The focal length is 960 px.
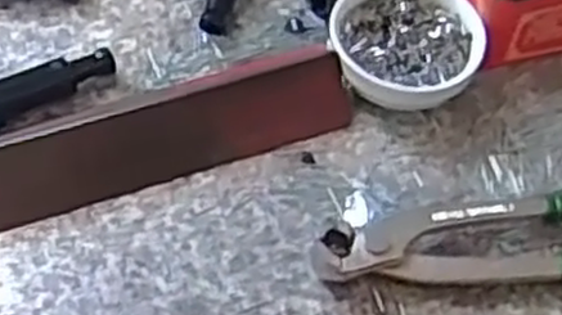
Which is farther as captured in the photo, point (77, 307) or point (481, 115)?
point (481, 115)

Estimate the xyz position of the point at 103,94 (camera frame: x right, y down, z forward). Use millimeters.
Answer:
(-85, -30, 456)

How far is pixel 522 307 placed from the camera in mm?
407

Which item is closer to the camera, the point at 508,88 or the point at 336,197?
the point at 336,197

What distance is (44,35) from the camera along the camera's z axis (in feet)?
1.557

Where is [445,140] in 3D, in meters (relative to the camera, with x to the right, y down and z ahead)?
(0.078, -0.008, 0.452)

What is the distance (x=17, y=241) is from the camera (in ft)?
1.335

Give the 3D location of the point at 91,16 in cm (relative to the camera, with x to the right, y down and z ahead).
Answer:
(-9.5, -7.1, 48.2)

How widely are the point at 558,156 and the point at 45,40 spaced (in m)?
0.255

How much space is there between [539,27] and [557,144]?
0.058m

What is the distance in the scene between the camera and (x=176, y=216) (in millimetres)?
420

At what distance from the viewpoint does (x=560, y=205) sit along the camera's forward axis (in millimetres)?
423

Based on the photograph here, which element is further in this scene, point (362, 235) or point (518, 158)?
point (518, 158)

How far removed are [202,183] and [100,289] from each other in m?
0.068

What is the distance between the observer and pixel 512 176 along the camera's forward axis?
44.5 cm

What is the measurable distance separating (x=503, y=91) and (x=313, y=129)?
99 millimetres

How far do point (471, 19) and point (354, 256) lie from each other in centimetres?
14.2

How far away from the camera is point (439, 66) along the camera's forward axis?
452 millimetres

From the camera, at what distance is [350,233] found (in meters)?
0.405

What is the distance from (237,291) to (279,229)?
3.5 centimetres

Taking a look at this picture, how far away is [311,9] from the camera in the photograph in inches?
19.41
